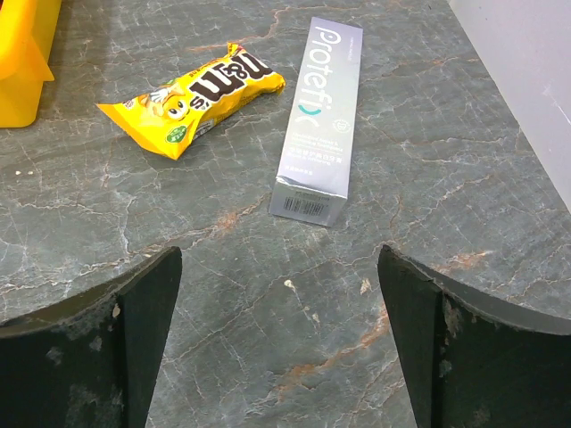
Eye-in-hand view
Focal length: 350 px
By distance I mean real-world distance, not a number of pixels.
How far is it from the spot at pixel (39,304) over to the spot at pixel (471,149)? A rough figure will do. 0.32 m.
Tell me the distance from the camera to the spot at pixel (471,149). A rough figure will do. 0.29 m.
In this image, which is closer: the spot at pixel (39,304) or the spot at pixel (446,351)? The spot at pixel (446,351).
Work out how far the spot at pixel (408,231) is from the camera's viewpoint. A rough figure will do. 0.24 m.
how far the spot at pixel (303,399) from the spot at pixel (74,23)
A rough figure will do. 0.34 m.
